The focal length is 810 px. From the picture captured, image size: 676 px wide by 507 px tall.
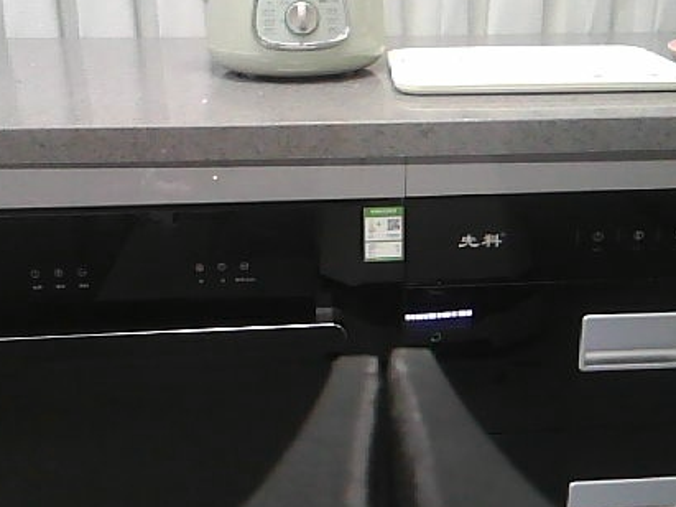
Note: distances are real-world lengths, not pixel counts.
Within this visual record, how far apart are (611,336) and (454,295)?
7.54 inches

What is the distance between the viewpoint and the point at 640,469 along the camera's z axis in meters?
1.05

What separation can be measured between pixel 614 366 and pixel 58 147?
0.69 m

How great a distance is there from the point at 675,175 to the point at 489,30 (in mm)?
639

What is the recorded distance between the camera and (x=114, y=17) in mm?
1429

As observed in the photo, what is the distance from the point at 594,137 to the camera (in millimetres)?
860

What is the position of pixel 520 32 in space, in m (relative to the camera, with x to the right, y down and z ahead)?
(0.330, -0.400, 1.439)

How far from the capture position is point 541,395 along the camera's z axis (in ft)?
3.29

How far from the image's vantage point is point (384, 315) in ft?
3.01

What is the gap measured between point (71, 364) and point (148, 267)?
145 mm

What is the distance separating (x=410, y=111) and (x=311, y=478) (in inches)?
32.73

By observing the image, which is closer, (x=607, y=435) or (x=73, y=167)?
(x=73, y=167)

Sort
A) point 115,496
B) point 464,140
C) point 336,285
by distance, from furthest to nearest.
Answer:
1. point 115,496
2. point 336,285
3. point 464,140

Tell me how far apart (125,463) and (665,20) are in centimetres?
116.3

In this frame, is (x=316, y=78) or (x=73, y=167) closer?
(x=73, y=167)

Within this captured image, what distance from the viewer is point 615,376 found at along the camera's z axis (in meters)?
1.00

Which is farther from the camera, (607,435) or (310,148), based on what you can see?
(607,435)

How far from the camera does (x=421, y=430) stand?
9.4 cm

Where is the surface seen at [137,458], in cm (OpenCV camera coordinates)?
(-23.9, 24.4, 101.0)

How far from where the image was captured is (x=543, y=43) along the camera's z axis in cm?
133.5

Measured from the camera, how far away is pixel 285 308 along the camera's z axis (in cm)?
94.5

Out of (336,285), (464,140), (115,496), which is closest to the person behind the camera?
(464,140)

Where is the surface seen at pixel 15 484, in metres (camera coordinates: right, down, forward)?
(-0.381, 0.273, 1.015)
